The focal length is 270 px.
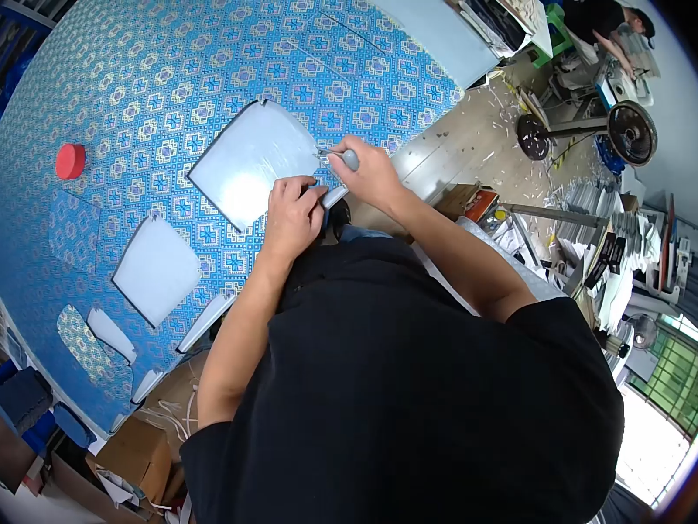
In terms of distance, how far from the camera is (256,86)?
0.393m

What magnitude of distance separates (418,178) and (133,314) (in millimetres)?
1447

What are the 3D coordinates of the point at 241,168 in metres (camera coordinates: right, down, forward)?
(-0.190, -0.168, 0.434)

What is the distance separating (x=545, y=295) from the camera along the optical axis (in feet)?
2.463

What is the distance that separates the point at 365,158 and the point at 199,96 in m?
0.345

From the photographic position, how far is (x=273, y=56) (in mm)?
382

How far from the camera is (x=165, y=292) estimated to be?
1.493 feet

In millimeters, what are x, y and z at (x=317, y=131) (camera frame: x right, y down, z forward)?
(-52, -233, 436)

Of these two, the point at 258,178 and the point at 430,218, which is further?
the point at 258,178

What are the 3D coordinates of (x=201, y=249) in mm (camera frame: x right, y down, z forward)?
(-275, -22, 449)

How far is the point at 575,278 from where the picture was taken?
0.744m

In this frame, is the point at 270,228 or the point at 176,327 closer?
the point at 270,228

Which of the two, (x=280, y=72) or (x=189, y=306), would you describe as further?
(x=189, y=306)

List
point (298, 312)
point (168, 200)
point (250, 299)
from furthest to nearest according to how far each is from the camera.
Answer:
point (168, 200) → point (250, 299) → point (298, 312)

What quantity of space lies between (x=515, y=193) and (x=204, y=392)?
74.35 inches

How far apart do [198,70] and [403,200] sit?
1.517ft

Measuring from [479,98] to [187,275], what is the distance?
1789mm

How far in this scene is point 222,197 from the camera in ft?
1.440

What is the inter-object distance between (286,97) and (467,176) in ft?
4.387

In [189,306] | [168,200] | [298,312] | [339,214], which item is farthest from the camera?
[339,214]

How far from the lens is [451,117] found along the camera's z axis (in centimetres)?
134.5

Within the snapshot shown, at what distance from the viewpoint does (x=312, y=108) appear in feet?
1.391

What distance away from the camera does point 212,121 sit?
1.297 feet
